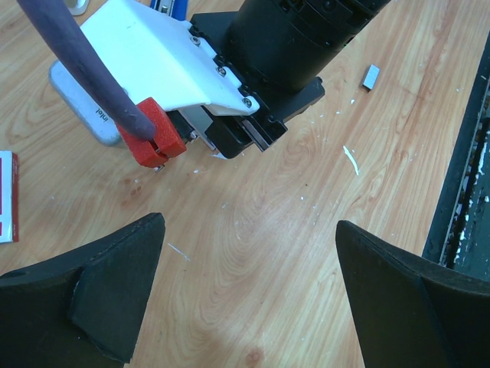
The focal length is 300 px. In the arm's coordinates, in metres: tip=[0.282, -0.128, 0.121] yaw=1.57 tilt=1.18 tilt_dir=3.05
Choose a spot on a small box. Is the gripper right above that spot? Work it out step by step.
Small box: pixel (9, 164)
Where the gripper would land: (220, 246)
Error right in the picture ≈ -0.164 m
Error up in the picture ≈ 0.050 m
Picture right, in the arm's axes = (cos(yaw), sin(yaw)) = (cos(1.57), sin(1.57)) = (0.001, 1.000)
Picture up, in the arm's axes = (-sin(yaw), cos(yaw)) = (-1.000, 0.001)
Move = error right × picture right + error up × picture up = -0.164 × (0.001, 1.000) + 0.050 × (-1.000, 0.001) = (-0.050, -0.164) m
Target = tip + move = (0.282, -0.128) + (-0.050, -0.164) = (0.232, -0.292) m
Length of the move = √((-0.050)² + (-0.164)²) = 0.171 m
Lined up (within 0.02 m)? 0.171 ≥ 0.02, so no
